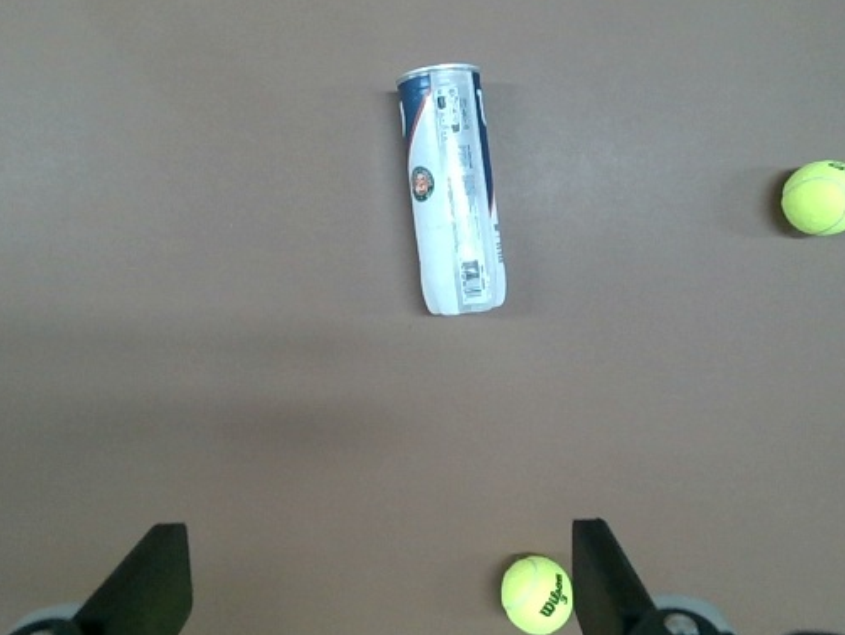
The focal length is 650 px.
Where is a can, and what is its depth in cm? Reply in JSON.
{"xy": [441, 98], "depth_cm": 54.1}
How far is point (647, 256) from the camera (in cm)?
62.4
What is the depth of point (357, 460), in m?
0.64
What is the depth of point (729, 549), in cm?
64.8
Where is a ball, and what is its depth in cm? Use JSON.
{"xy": [827, 194], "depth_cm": 55.9}
